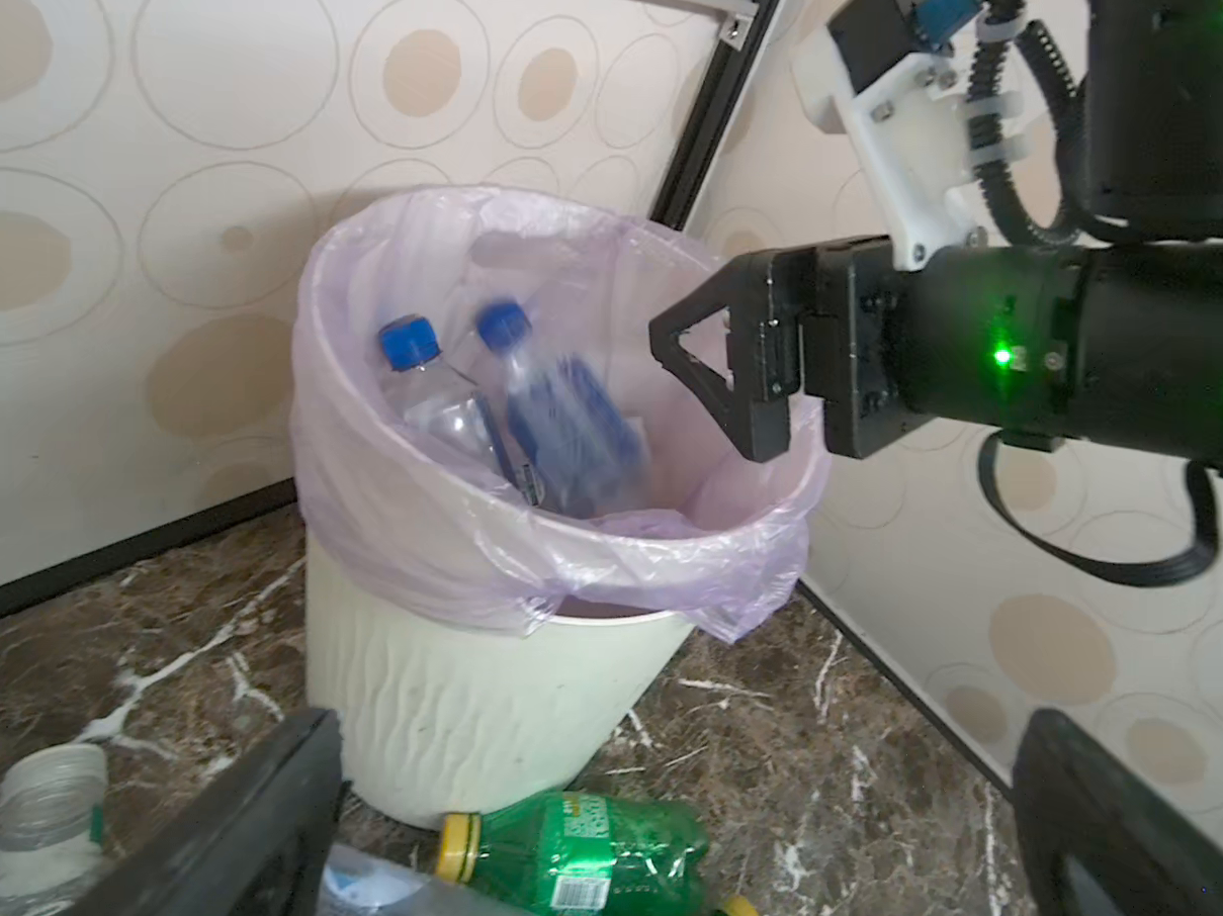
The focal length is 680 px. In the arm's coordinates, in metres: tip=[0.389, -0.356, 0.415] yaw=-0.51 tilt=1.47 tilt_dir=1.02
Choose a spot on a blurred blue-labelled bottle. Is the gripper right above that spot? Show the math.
Blurred blue-labelled bottle: pixel (565, 427)
Where the gripper would land: below the image
Gap right in the image ~ 0.003 m
Gap up in the image ~ 0.285 m
Image right, in the arm's axes = (cos(yaw), sin(yaw)) = (cos(-0.51), sin(-0.51)) = (0.873, -0.488)
Image up, in the arm's axes = (-sin(yaw), cos(yaw)) = (0.488, 0.873)
Move = gap right * image right + gap up * image up = 0.003 * (0.873, -0.488) + 0.285 * (0.488, 0.873) = (0.142, 0.247) m
New position = tip + move = (0.389, -0.356) + (0.142, 0.247) = (0.531, -0.109) m
Distance to move = sqrt(0.142**2 + 0.247**2) = 0.285 m
Lined up (within 0.02 m)? 0.285 >= 0.02, so no
